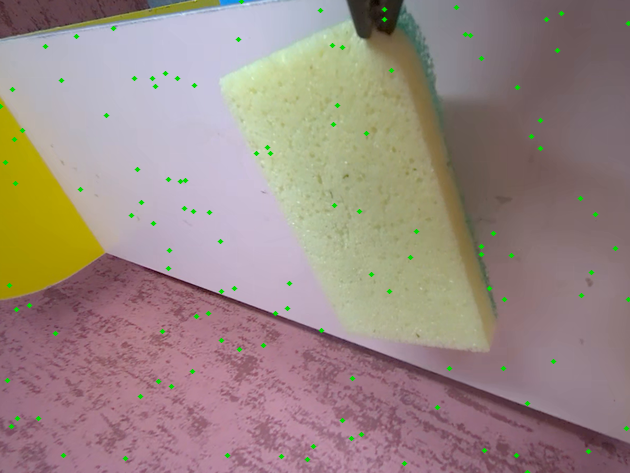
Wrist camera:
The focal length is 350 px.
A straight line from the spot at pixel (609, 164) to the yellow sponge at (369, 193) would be 0.079 metres long.
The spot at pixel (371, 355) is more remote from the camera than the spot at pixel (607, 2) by 0.236 metres.
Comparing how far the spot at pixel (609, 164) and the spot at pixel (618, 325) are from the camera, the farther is the spot at pixel (618, 325).
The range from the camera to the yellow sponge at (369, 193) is 0.117 metres.
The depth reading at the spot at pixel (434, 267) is 0.120 metres.
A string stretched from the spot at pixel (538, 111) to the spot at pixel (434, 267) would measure 0.060 metres.
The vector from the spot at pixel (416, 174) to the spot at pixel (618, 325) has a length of 0.110 metres.
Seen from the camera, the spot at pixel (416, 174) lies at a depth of 0.104 metres.
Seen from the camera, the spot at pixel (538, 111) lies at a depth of 0.105 metres.
